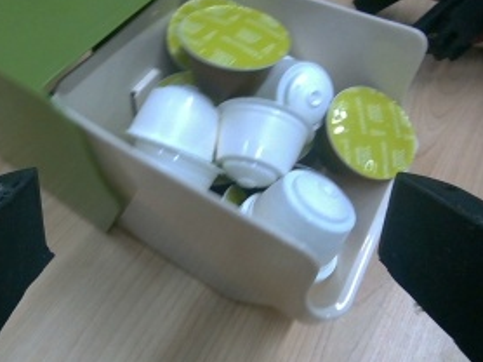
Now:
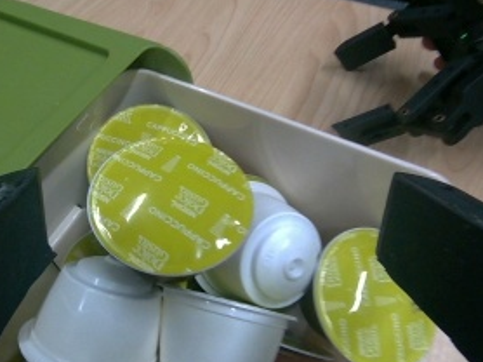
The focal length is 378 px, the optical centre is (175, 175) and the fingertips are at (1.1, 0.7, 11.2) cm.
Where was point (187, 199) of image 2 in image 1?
[247, 33]
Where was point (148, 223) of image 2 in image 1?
[221, 43]
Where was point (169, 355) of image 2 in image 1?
[223, 149]
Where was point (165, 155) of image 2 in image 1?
[230, 13]
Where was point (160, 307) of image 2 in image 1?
[219, 117]
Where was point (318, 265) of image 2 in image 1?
[331, 105]
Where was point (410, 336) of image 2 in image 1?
[394, 158]
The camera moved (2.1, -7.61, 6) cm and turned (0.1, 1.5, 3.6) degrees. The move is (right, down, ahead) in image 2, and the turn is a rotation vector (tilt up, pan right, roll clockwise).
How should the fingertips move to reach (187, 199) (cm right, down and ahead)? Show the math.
In image 1: (247, 33)
Lens distortion: small
Corrected for the turn = (247, 33) rotated by (-0.1, -1.5, -3.6) degrees = (228, 30)
Parallax in y = 30 - 199 = -169 px
Pixels from centre = 30 - 175 = -145 px
Depth = (focal length × move down - pixels from centre × move ahead) / parallax = (378 × (-7.61) - (-145) × 6) / (-169) = (-2876.58 - (-870)) / (-169) = -2006.58 / (-169) = 11.9 cm
Right of the camera = (x - centre x) × depth / focal length = (187 - 175) × 11.9 / 378 = 0.4 cm
Down from the camera = (y - centre y) × depth / focal length = (199 - 175) × 11.9 / 378 = 0.8 cm
From the fingertips = (right, down, depth) - fingertips = (0.4, 0.8, 11.9) - (1.1, 0.7, 11.2) = (-0.7, 0.1, 0.7) cm
Between the fingers? maybe
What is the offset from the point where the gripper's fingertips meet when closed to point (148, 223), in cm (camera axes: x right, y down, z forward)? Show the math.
In image 1: (221, 43)
Lens distortion: small
Corrected for the turn = (221, 43) rotated by (-0.1, -1.5, -3.6) degrees = (203, 42)
Parallax in y = 42 - 223 = -181 px
Pixels from centre = 42 - 175 = -133 px
Depth = (focal length × move down - pixels from centre × move ahead) / parallax = (378 × (-7.61) - (-133) × 6) / (-181) = (-2876.58 - (-798)) / (-181) = -2078.58 / (-181) = 11.5 cm
Right of the camera = (x - centre x) × depth / focal length = (148 - 175) × 11.5 / 378 = -0.8 cm
Down from the camera = (y - centre y) × depth / focal length = (223 - 175) × 11.5 / 378 = 1.5 cm
From the fingertips = (right, down, depth) - fingertips = (-0.8, 1.5, 11.5) - (1.1, 0.7, 11.2) = (-1.9, 0.8, 0.3) cm
Between the fingers? yes
